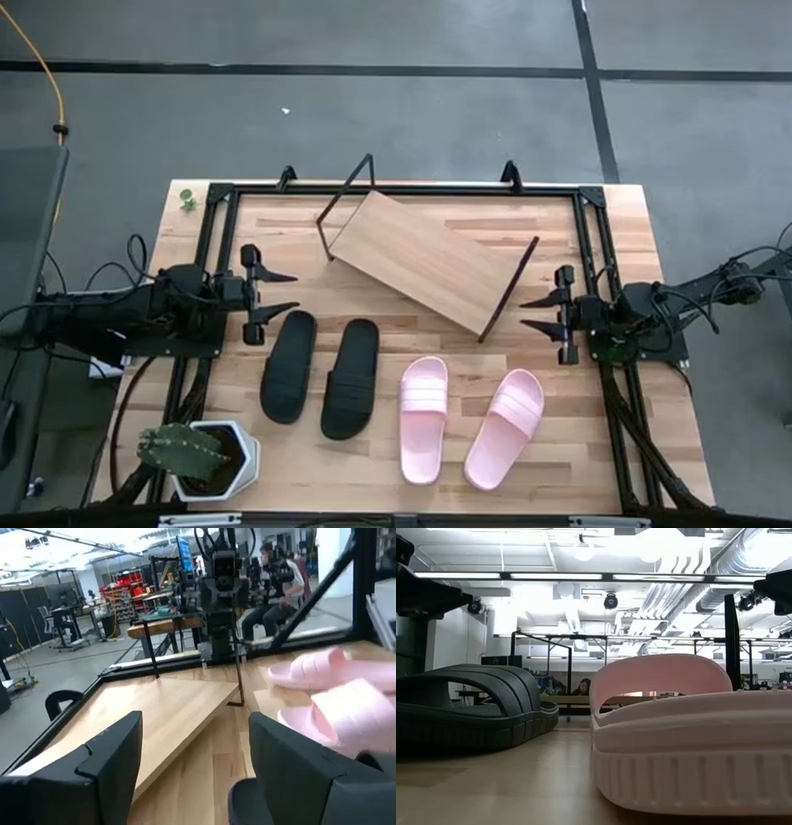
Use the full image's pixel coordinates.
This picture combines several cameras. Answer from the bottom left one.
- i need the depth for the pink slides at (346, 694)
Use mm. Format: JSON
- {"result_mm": 344}
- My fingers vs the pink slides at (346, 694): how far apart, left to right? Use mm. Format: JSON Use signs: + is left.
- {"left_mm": -212}
